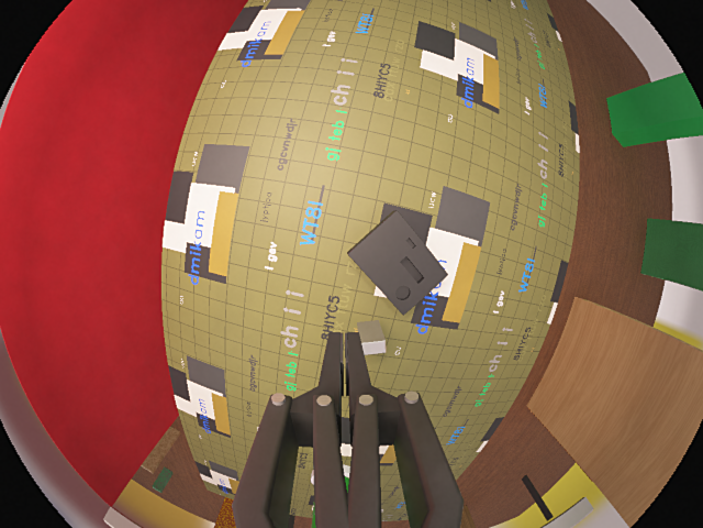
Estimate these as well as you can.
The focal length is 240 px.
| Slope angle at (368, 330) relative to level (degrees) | 90 |
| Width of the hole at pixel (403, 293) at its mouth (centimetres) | 1.6 |
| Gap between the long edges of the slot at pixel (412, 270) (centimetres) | 0.9 |
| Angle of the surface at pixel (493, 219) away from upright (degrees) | 90 |
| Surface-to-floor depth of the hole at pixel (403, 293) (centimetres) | 0.5 |
